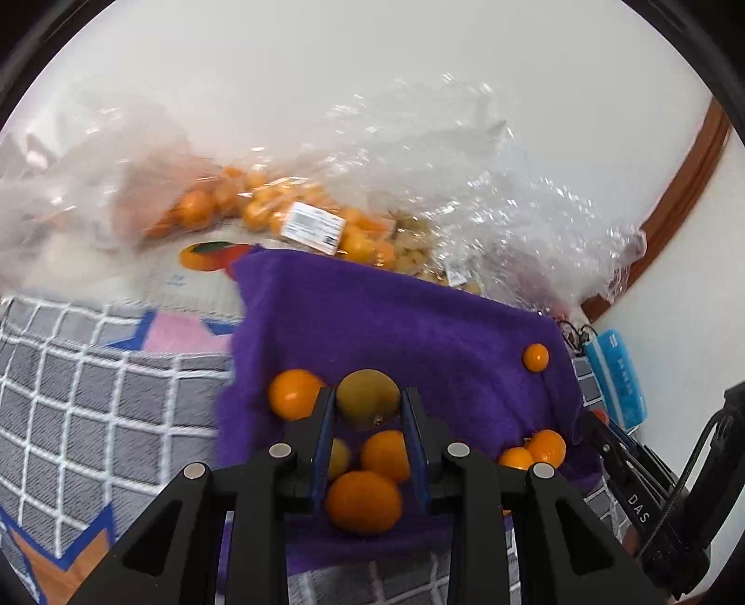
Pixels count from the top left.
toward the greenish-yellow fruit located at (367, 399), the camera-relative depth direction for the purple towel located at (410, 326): closer
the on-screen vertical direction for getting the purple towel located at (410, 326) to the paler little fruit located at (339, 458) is down
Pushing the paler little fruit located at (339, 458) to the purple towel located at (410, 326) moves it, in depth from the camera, farther
